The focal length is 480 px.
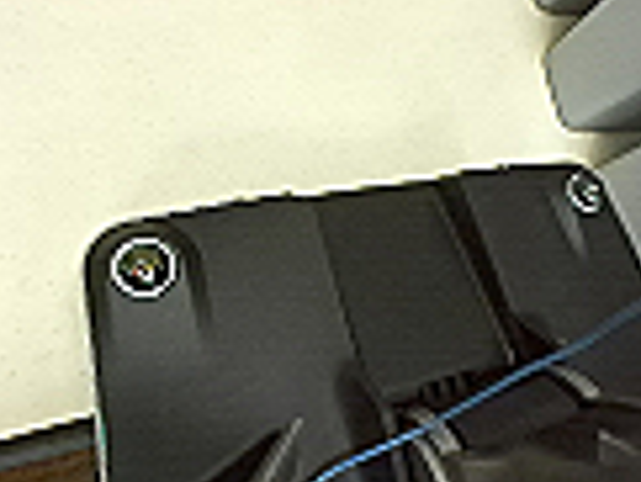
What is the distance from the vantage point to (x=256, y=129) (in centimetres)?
83.4

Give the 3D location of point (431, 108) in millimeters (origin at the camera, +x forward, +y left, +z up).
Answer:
(937, -222, 263)

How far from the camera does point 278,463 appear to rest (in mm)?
135

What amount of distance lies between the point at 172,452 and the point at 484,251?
0.380 metres

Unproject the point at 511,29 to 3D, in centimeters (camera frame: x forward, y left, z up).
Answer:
(104.6, -43.0, 47.9)

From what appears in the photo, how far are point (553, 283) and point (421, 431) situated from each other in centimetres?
28.2

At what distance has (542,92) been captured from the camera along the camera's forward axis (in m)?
1.024

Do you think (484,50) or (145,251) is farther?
(484,50)

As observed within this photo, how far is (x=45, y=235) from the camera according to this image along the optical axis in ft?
2.332

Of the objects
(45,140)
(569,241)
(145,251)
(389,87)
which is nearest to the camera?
(145,251)

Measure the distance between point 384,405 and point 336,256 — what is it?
0.602ft

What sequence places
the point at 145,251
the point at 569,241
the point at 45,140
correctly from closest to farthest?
the point at 145,251 → the point at 569,241 → the point at 45,140

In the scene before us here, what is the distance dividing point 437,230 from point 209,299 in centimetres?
28.4

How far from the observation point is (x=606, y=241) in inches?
23.49

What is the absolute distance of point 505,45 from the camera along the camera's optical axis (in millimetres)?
1028

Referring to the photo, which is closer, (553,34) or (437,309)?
(437,309)

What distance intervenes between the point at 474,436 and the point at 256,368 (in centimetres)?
19.9

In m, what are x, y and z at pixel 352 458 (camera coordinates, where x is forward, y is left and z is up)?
(0.411, -0.028, -0.186)

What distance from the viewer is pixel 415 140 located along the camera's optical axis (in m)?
0.910

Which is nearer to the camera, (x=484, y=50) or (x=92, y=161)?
(x=92, y=161)

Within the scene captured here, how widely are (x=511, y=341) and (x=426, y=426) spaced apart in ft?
0.652

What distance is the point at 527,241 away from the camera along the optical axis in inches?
22.16

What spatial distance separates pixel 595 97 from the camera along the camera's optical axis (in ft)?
3.055
